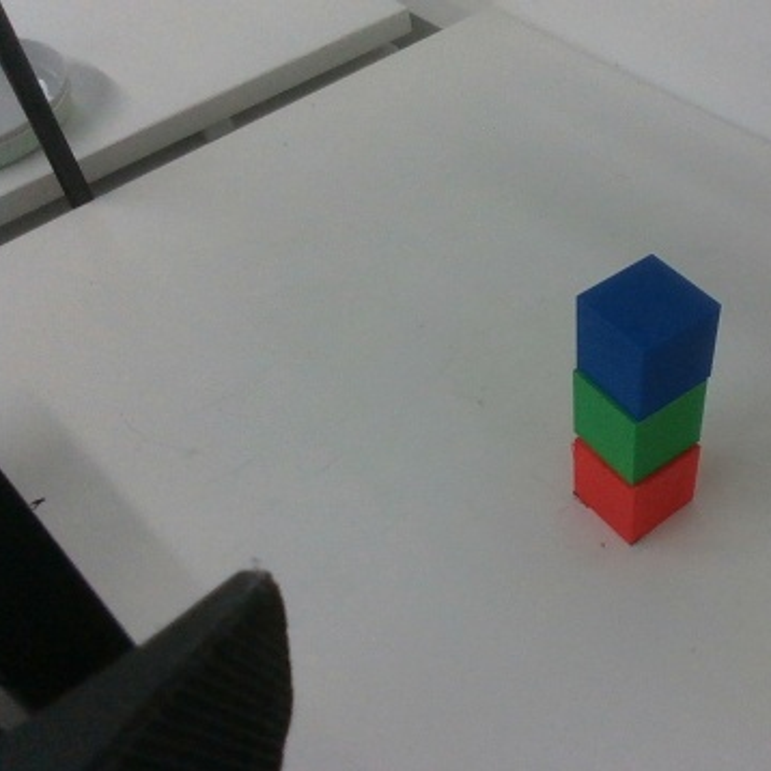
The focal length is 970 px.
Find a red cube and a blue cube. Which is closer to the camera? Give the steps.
Red cube: at (629, 507), depth ≈ 52.6 cm
Blue cube: at (645, 313), depth ≈ 45.4 cm
Compare the depths: 45.4 < 52.6
Closer to the camera: blue cube
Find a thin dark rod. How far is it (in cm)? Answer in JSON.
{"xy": [22, 74], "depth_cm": 66.8}
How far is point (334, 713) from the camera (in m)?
0.494
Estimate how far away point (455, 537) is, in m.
0.559
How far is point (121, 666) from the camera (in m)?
0.091
